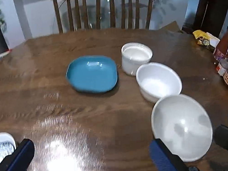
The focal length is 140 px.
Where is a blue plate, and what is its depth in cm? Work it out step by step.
Pixel: (92, 76)
Endpoints: (65, 74), (118, 74)
Apparent size = 118 − 65 = 53 px
Real size ≈ 15.2 cm
Distance from the camera = focal length × real size ÷ apparent size = 140 × 15.2 ÷ 53 = 40.2 cm
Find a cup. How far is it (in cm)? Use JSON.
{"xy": [136, 58], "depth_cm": 38.7}
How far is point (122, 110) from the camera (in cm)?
34.4
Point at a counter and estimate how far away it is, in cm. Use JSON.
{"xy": [83, 115], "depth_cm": 33.8}
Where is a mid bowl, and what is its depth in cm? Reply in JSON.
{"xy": [159, 82], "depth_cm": 37.7}
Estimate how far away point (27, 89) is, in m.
0.393
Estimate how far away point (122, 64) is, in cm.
40.4
